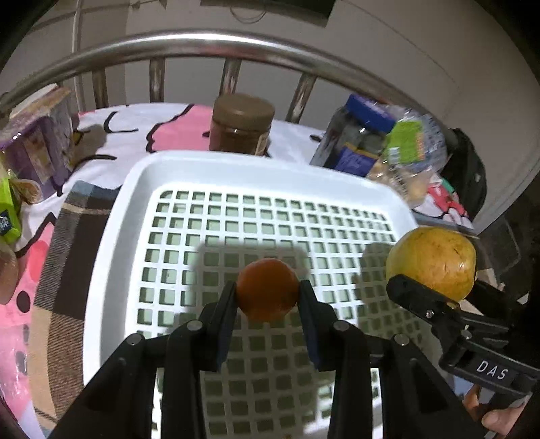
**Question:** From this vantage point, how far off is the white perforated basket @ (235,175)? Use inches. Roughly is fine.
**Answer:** 7 inches.

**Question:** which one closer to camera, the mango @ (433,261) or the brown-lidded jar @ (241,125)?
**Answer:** The mango.

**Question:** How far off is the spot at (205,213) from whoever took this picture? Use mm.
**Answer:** 174 millimetres.

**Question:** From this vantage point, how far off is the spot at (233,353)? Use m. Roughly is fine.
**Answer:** 0.12 metres.

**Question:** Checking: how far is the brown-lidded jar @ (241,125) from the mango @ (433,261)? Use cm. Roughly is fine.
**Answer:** 21 centimetres.

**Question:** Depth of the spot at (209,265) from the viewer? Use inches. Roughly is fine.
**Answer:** 6 inches.

